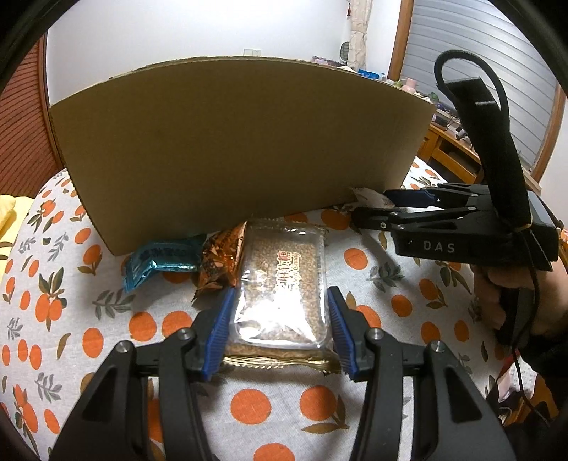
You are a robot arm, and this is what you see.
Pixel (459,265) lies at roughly 17.5 cm from the camera.
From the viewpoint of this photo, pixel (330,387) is 9.8 cm away.
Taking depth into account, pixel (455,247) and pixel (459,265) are 12.3 cm apart.
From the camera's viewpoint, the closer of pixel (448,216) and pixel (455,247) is pixel (455,247).
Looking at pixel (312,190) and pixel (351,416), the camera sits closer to pixel (351,416).
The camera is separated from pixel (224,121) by 10.2 cm.
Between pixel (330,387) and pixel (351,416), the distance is 2.3 cm.
